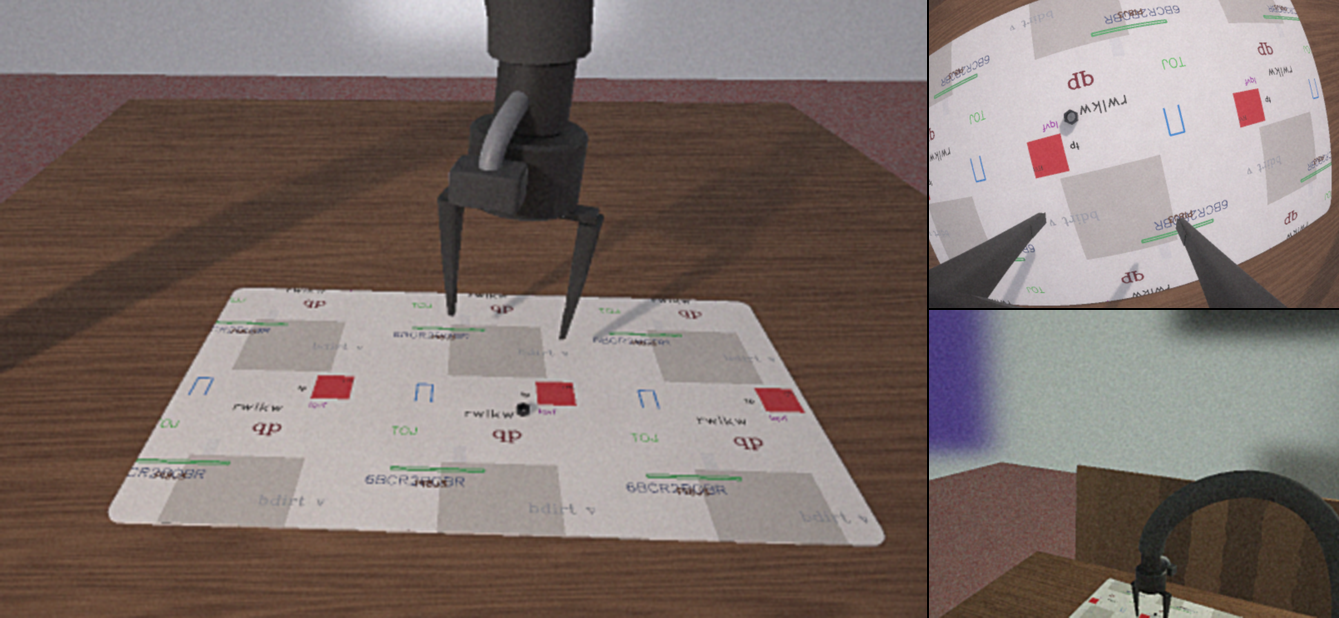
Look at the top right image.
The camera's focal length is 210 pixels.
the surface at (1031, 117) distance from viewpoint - 6 in
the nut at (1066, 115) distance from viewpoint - 6 in
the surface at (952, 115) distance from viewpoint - 6 in
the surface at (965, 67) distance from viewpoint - 5 in
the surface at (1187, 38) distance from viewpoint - 6 in
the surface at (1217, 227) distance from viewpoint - 6 in
